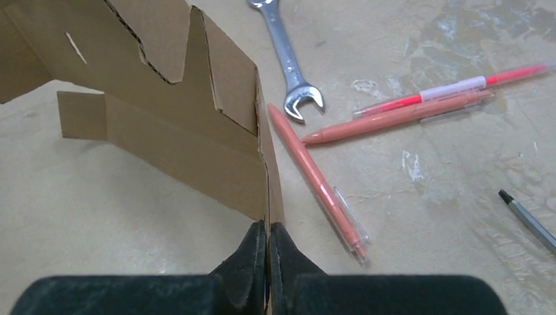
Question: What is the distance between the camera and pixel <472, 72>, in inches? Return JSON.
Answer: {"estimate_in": 11.2}

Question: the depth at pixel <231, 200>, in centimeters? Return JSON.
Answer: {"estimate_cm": 27.9}

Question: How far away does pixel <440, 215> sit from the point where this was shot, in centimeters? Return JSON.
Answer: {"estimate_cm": 24.8}

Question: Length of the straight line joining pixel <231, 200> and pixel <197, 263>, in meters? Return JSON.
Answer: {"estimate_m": 0.053}

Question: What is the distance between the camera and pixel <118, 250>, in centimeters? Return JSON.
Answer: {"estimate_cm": 28.8}

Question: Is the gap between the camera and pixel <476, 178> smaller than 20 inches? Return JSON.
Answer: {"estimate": true}

